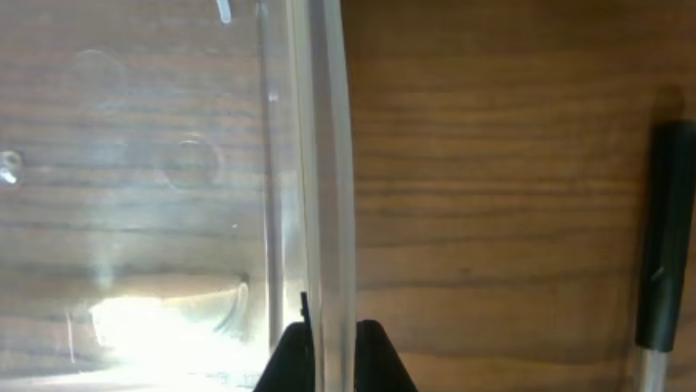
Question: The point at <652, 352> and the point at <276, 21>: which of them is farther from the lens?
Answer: the point at <652, 352>

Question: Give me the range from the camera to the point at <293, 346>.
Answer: around 82 millimeters

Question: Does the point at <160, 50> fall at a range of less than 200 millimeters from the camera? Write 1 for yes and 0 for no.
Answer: 1

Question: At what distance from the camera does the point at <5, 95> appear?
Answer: around 160 millimeters

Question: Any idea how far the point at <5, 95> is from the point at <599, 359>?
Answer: around 240 millimeters

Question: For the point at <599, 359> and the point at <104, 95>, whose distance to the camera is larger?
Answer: the point at <599, 359>

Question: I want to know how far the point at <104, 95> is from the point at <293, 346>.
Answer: around 123 millimeters

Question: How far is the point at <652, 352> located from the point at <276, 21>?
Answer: around 176 millimeters

